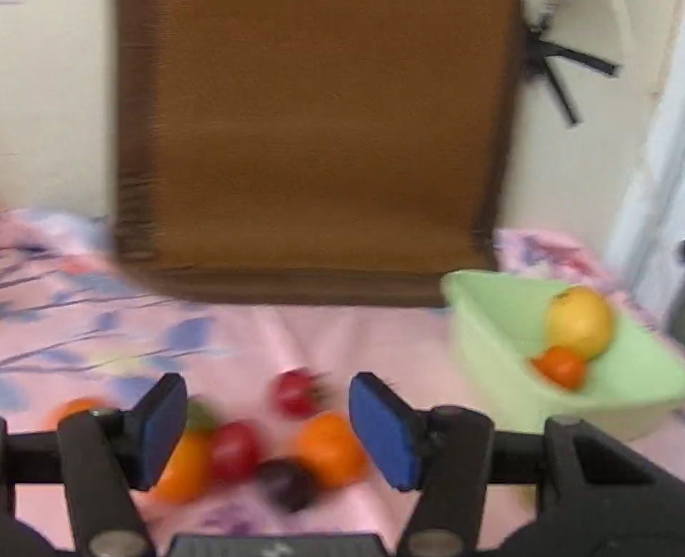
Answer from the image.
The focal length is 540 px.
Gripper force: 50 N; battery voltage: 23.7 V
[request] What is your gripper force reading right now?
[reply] My gripper force reading is 50 N.
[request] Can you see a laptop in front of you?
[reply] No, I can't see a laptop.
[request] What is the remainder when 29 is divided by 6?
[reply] The remainder is 5
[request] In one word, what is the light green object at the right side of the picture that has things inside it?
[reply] Container
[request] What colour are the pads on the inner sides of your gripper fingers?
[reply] Dark blue
[request] Compute the depth of the small orange at (560, 367) in camera coordinates. Tell me briefly.
[reply] Roughly 338 mm.
